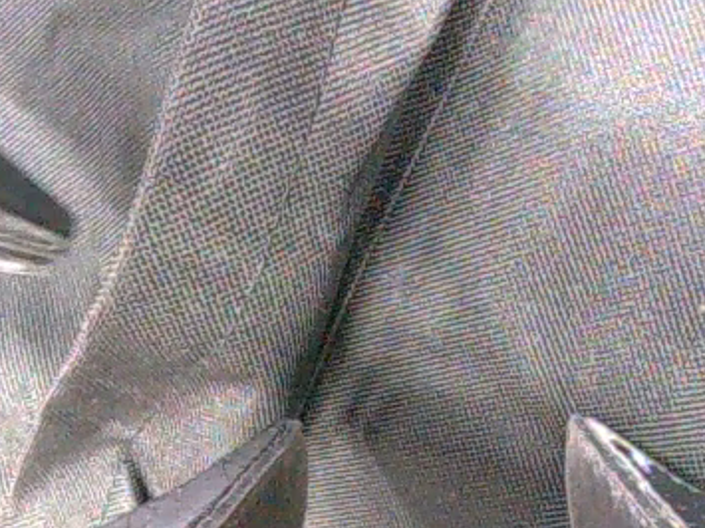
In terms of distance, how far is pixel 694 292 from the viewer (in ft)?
0.440

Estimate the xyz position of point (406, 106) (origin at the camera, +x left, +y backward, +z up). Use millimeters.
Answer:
(-11, -164, 32)

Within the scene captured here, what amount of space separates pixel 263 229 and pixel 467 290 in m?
0.042

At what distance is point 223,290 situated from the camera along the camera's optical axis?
15.7 cm

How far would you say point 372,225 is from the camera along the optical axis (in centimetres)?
16.9

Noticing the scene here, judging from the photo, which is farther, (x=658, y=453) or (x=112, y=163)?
(x=112, y=163)

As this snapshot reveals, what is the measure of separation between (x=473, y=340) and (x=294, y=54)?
63 mm

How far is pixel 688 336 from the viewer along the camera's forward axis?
0.442 feet

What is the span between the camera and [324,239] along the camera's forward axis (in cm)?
15.9

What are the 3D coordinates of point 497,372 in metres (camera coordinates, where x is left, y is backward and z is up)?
(-0.029, -0.152, -0.022)

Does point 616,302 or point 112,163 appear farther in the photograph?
point 112,163

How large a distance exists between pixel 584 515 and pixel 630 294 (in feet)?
0.136

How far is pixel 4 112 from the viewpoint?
0.211 m

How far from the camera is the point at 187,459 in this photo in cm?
18.1

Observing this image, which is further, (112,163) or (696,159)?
(112,163)

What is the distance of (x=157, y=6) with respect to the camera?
0.193 meters

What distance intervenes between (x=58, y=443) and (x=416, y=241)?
0.096m

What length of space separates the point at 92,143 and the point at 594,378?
0.132m

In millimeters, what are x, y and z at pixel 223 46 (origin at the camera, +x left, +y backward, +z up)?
(22, -141, 37)

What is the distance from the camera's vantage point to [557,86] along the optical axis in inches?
5.89
